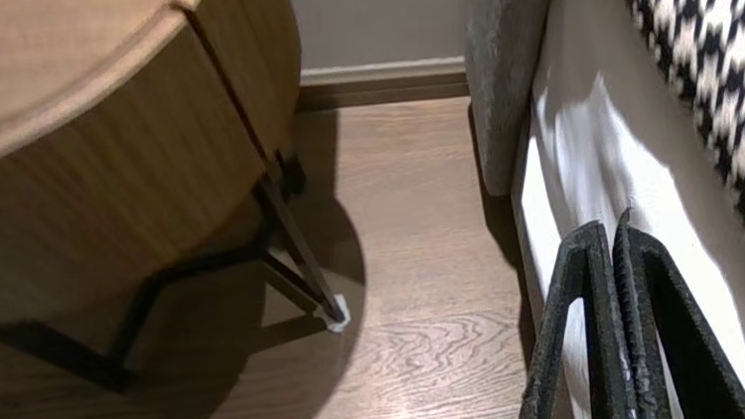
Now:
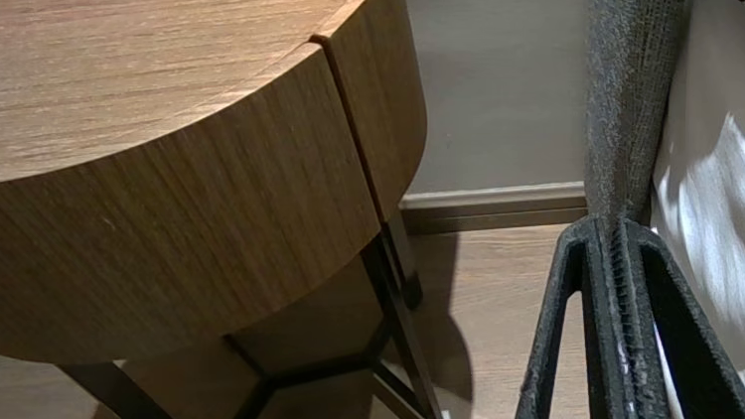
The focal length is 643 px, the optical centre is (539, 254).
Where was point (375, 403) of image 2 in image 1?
[270, 291]
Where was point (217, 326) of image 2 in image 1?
[110, 284]
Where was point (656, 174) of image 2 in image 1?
[534, 90]
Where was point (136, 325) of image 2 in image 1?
[25, 296]
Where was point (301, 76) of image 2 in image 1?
[169, 55]
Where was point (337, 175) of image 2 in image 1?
[216, 133]
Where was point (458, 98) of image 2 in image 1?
out of view
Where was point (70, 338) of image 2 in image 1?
out of view
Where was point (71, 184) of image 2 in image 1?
out of view
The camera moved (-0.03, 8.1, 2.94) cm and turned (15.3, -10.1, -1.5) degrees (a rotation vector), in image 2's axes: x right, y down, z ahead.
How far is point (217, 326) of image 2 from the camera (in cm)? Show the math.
Same point in image 1: (110, 284)
Lens distortion: small
Corrected for the turn = (110, 284) rotated by (-15.3, 10.1, 1.5) degrees = (241, 442)
Parallax in y = 442 − 326 = 116 px
Pixels from centre = 442 − 254 = 188 px
Depth = (focal length × move down − pixels from centre × move ahead) / parallax = (643 × 8.1 − 188 × 2.94) / 116 = (5208.3 − 552.72) / 116 = 4655.58 / 116 = 40.1 cm
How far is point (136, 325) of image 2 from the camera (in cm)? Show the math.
Same point in image 1: (25, 296)
Lens distortion: too large to triangulate
Depth by eye ≈ 37.6 cm
